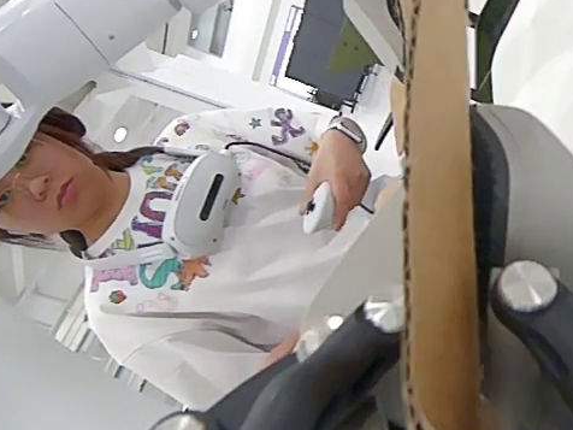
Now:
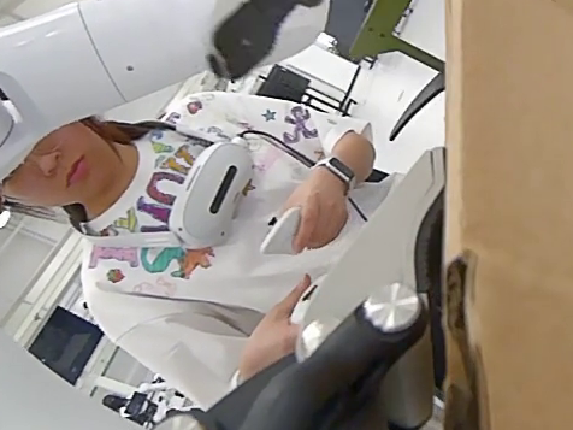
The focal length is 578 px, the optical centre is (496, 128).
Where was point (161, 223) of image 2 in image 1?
[156, 238]
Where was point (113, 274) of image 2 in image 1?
[115, 295]
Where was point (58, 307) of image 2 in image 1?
hidden
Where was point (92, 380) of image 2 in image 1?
out of view
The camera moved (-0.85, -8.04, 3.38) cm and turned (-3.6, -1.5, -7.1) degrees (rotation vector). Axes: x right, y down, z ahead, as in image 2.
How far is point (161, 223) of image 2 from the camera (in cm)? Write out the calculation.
In image 1: (156, 238)
Lens distortion: too large to triangulate
Depth by eye ≈ 75.7 cm
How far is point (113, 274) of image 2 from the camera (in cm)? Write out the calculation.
In image 1: (115, 295)
Lens distortion: too large to triangulate
Depth by eye ≈ 73.5 cm
